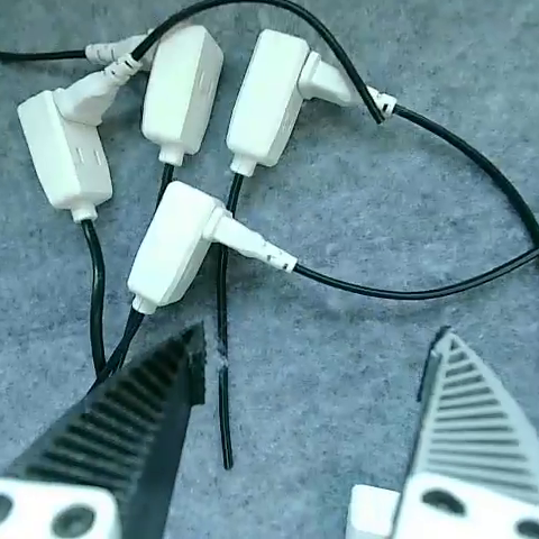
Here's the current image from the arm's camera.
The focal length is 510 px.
Q: If a horizontal line swept up the image from its bottom edge, which would it touch first, the white seated plug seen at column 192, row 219 or the white socket block seen at column 267, row 107?
A: the white seated plug
Q: If a scanner read this picture from top to bottom, which of the white seated plug or the white socket block seen at column 267, row 107 would get scanned last?
A: the white seated plug
